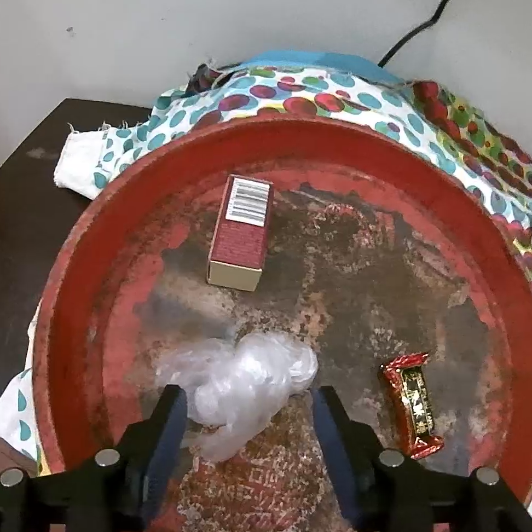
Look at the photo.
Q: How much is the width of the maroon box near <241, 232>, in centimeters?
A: 2.9 cm
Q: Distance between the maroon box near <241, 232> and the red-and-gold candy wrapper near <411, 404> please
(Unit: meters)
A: 0.134 m
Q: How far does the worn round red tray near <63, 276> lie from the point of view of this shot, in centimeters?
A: 14.8 cm
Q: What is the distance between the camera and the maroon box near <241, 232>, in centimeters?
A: 17.9 cm
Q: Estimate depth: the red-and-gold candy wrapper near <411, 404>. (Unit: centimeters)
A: 16.5 cm
